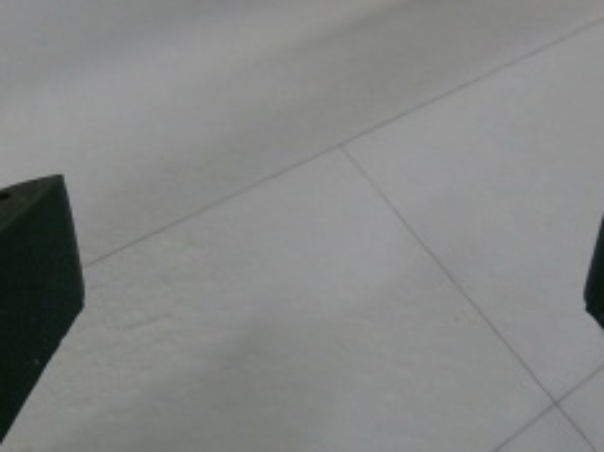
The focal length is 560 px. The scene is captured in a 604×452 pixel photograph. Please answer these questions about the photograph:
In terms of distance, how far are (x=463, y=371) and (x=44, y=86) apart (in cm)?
15.2

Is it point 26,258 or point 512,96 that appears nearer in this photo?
point 26,258

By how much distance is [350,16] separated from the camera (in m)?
0.204

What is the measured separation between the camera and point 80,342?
0.134 metres

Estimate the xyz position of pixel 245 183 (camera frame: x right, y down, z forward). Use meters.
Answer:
(-0.016, -0.012, 0.162)

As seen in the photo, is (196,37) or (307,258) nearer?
(307,258)

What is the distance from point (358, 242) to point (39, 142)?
0.323 feet

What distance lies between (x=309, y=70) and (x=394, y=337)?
9.6 centimetres

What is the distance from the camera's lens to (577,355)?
142 millimetres

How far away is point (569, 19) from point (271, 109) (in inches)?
4.78

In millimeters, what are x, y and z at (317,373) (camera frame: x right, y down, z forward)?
(4, 36, 134)

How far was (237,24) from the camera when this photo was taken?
199mm

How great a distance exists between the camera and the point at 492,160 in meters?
0.173

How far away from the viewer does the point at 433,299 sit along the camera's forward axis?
147mm

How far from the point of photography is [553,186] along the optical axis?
169mm

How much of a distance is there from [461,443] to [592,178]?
0.094 metres

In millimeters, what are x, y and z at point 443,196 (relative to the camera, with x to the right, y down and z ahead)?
(41, -9, 165)

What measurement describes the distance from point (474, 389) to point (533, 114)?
0.097 meters

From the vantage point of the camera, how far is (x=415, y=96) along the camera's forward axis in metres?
0.185

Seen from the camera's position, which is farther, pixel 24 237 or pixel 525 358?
pixel 525 358

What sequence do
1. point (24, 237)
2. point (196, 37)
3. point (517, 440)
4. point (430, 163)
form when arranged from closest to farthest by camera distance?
point (24, 237), point (517, 440), point (430, 163), point (196, 37)

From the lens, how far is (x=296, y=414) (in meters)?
0.129

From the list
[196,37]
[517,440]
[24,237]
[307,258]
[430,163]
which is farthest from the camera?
[196,37]
